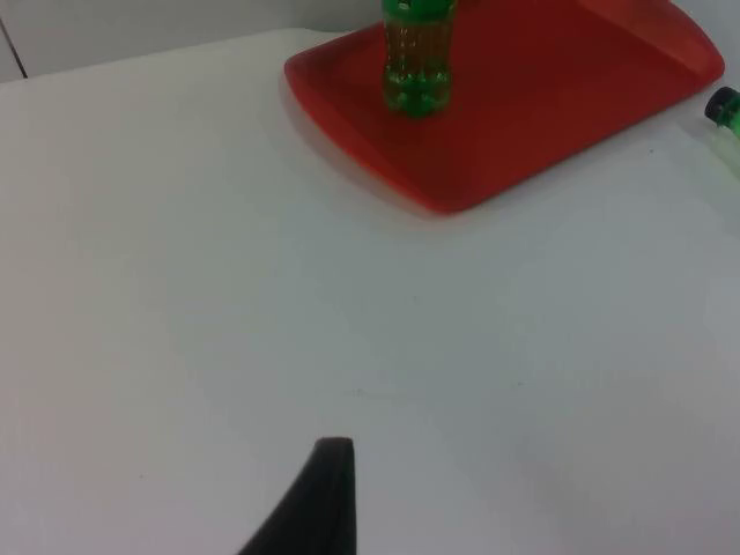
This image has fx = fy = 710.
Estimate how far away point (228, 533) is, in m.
0.402
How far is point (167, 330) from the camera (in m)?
0.493
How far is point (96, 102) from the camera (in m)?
0.663
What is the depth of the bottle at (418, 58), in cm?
59.5
